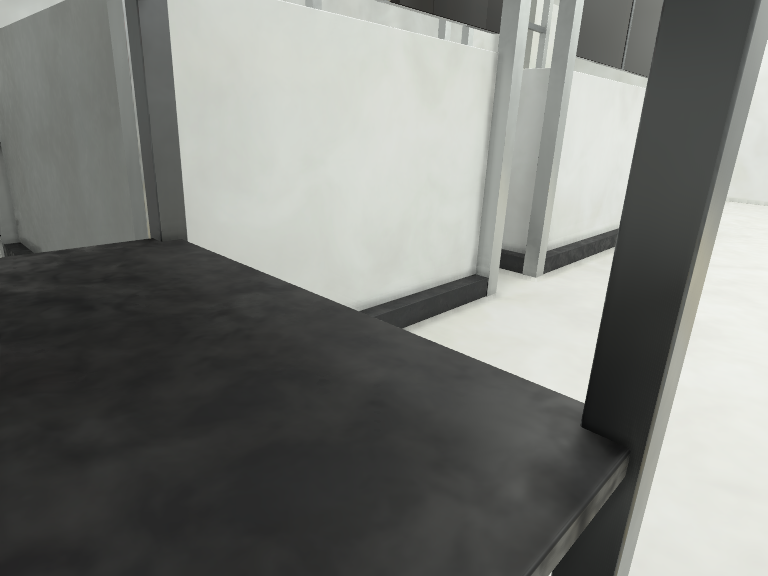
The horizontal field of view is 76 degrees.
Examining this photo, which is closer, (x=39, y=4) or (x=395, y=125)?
(x=395, y=125)

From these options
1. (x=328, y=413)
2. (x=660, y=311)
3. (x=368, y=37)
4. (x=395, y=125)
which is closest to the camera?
(x=660, y=311)

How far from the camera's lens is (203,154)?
107.3 centimetres

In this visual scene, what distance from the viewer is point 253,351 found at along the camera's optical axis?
333 mm

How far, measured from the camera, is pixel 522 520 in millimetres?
199

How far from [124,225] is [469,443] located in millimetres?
1224

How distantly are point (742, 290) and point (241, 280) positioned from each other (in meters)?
2.474

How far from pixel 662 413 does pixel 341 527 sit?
16.6 centimetres

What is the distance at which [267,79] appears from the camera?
1138 millimetres

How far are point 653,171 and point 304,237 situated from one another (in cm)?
116.6

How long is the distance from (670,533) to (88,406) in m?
0.945

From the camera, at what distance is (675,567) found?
0.782 metres

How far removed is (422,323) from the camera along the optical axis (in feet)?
5.568

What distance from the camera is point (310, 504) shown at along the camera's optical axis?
7.98 inches

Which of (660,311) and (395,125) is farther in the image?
(395,125)

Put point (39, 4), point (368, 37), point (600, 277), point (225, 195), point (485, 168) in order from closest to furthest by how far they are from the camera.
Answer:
point (225, 195)
point (368, 37)
point (485, 168)
point (600, 277)
point (39, 4)

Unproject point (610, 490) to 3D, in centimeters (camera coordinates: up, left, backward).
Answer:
(-9.7, -10.8, -23.6)

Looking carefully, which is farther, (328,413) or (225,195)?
(225,195)

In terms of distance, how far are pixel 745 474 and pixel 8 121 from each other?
254.0 centimetres

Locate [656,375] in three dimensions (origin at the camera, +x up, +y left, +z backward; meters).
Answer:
(-0.041, -0.128, -0.232)

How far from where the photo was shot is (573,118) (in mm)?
2289

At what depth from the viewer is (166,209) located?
1.972 ft

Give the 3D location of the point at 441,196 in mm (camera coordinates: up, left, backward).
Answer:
(318, -200, -1718)
